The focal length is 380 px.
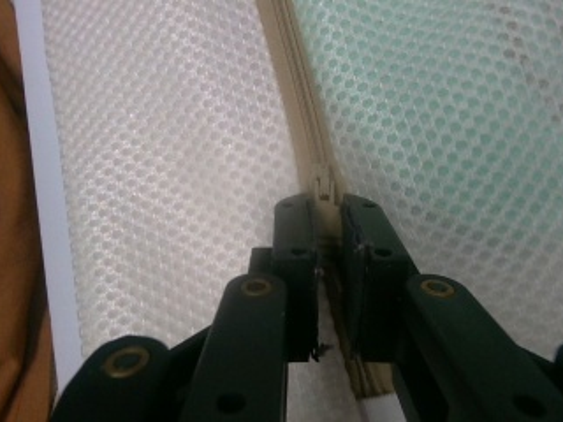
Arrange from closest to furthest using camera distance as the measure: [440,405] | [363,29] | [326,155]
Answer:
[440,405]
[326,155]
[363,29]

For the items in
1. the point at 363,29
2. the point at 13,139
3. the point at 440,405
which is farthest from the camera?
the point at 13,139

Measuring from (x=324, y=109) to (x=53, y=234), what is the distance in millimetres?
109

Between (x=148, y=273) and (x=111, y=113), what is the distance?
2.42 inches

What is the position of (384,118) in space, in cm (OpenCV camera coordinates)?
(3.5, -3.2, 13.0)

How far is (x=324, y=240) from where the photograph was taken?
0.10m

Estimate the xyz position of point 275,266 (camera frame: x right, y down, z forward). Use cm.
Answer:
(-0.1, 1.1, 7.6)

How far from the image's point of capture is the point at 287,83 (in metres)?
0.12

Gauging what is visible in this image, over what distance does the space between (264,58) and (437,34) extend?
0.200 ft

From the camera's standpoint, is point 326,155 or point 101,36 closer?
point 326,155

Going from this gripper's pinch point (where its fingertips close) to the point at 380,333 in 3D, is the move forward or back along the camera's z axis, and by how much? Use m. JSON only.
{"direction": "back", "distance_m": 0.036}

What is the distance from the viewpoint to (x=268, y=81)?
0.13 metres

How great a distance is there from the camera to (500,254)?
0.12 metres

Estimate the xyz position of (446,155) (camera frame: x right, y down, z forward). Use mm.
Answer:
(55, -19, 126)

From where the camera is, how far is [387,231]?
0.08 metres

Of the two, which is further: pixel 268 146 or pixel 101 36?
pixel 101 36

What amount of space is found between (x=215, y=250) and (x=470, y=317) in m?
0.09

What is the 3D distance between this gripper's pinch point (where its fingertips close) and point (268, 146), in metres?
0.03

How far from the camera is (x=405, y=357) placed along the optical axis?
71 mm

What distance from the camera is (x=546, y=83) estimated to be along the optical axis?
0.13 meters

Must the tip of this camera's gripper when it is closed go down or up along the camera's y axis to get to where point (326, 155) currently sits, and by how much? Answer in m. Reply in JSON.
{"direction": "up", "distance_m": 0.023}

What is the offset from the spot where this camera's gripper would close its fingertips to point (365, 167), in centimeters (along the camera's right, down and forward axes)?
(1.7, -2.1, 1.2)

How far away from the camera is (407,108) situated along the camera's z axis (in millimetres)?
130

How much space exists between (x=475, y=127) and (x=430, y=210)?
0.104 ft

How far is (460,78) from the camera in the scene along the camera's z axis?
129 millimetres

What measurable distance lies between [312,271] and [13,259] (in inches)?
7.15
